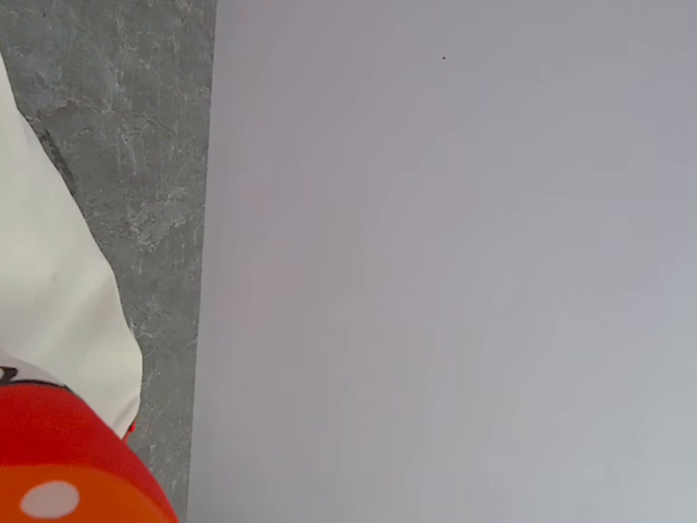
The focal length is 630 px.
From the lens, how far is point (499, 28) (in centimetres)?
59.3

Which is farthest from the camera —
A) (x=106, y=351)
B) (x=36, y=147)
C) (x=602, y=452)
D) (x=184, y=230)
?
(x=602, y=452)

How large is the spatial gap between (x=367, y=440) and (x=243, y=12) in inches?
15.12

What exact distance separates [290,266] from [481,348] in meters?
0.178

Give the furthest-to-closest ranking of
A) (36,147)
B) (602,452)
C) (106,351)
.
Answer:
(602,452) → (106,351) → (36,147)

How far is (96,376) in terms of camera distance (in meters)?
0.331

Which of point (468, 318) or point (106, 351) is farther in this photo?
point (468, 318)

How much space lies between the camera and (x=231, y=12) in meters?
0.614

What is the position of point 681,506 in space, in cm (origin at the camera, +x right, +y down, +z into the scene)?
(25.4, 18.6, 55.8)

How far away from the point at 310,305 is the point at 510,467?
0.705 ft

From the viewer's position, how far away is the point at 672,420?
22.13 inches

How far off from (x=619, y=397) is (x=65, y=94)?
0.472 metres

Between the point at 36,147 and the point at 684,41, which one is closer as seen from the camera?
the point at 36,147

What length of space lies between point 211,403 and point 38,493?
533 mm

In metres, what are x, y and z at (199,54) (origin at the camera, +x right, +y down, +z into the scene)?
(-0.125, -0.156, 0.531)

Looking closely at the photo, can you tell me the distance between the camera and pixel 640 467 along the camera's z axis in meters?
0.563

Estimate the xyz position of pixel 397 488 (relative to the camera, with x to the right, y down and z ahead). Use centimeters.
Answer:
(4.2, 19.4, 58.3)

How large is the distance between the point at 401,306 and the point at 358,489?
0.531 ft

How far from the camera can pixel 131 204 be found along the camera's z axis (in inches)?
16.51

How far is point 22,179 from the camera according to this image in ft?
0.917

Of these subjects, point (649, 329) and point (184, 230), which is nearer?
point (184, 230)

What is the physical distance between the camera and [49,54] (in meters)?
0.324

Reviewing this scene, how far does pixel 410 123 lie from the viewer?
0.596 metres
